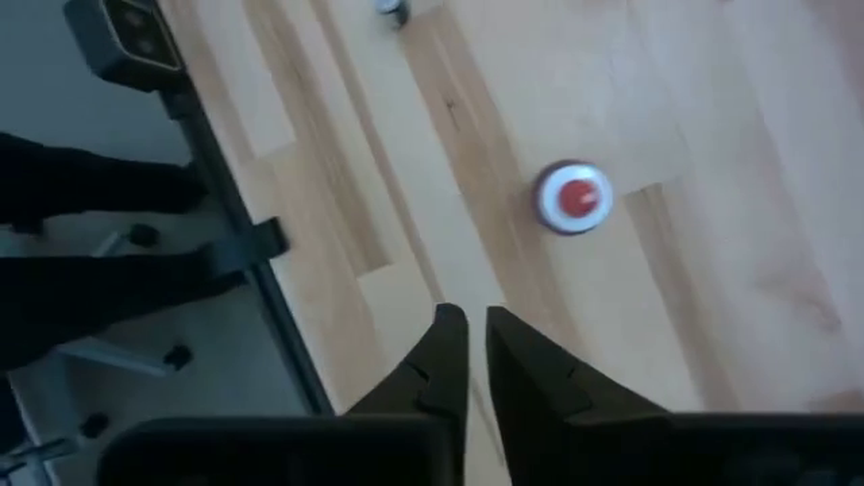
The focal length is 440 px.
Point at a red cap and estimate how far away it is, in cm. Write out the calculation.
Pixel: (581, 195)
Opposite edges: (559, 199), (598, 199)
Span in the image = 598 - 559 = 39 px
Physical span ≈ 1.5 cm
Depth = focal length × physical span / span in the image = 440 × 1.5 / 39 = 16.9 cm
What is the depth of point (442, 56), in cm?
27.2
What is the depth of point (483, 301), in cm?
28.6
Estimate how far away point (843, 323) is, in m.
0.26
